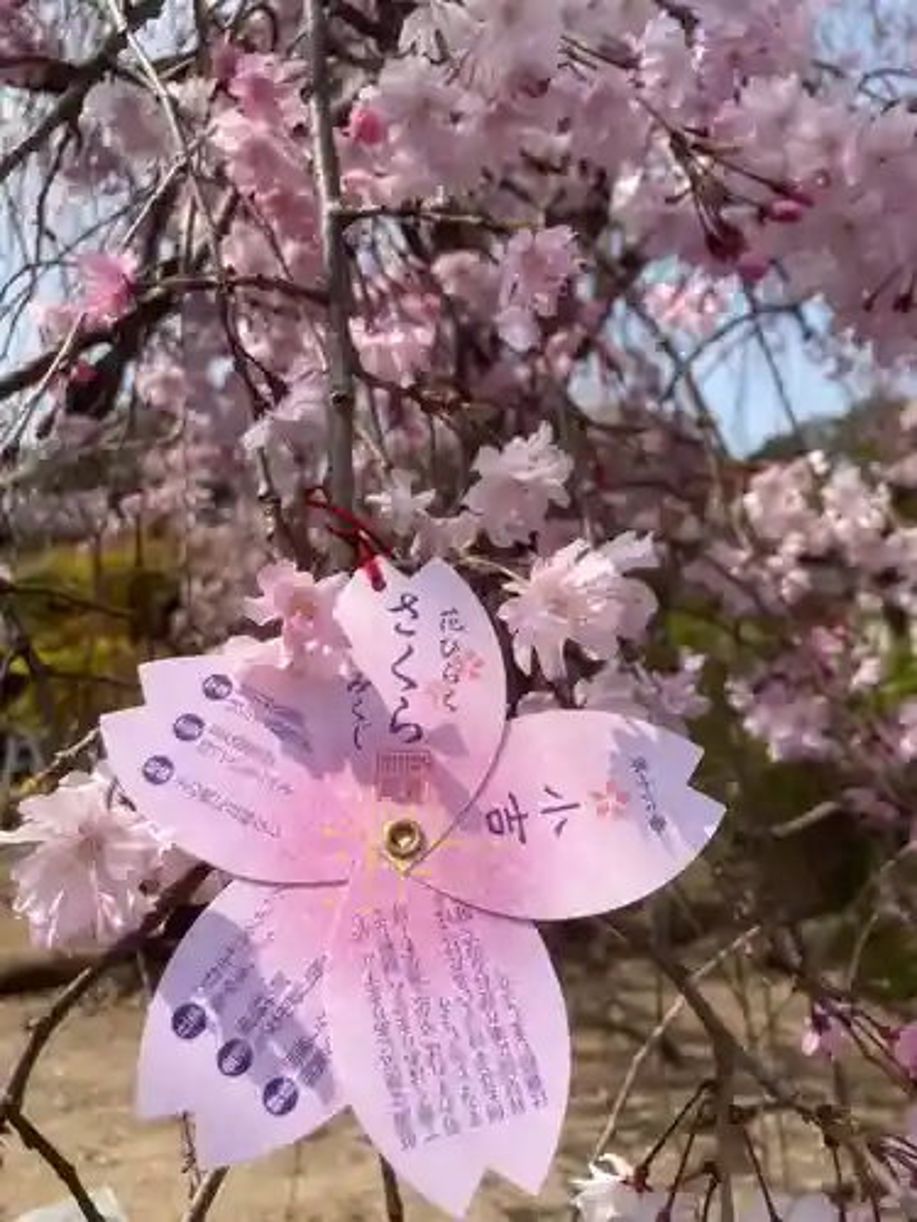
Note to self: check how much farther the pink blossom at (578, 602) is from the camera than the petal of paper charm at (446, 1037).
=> I'd say 8.8 cm.
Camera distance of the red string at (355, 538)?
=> Somewhere near 49.1 cm.
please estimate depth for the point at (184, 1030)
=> 44.9 cm, roughly.
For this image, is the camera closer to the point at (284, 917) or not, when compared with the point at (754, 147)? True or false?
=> true
